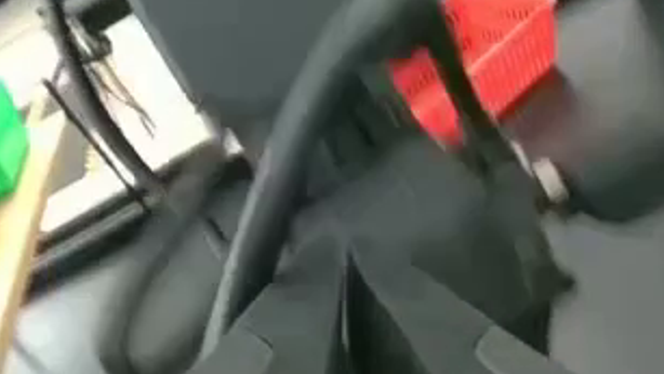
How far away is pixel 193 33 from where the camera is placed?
14.6cm

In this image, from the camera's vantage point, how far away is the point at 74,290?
25.39 inches

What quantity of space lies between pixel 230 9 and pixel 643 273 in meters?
0.327

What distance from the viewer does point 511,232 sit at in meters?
0.169

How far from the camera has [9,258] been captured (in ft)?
1.386

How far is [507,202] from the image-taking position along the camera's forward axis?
6.69 inches

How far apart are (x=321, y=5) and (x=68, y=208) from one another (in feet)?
2.159

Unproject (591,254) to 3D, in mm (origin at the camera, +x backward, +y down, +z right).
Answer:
(-423, 38, 150)

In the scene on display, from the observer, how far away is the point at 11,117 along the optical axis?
0.544 meters

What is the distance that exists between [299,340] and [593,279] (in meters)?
0.372

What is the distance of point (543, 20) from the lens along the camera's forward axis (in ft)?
1.771

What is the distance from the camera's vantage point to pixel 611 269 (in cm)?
41.0

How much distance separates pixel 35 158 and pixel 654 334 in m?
0.439

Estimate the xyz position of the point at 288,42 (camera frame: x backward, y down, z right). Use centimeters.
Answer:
(-14.6, -3.1, -0.9)

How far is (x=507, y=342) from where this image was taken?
73 millimetres

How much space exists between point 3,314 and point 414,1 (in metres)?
0.326

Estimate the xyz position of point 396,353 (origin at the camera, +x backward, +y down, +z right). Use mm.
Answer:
(-76, 17, 7)
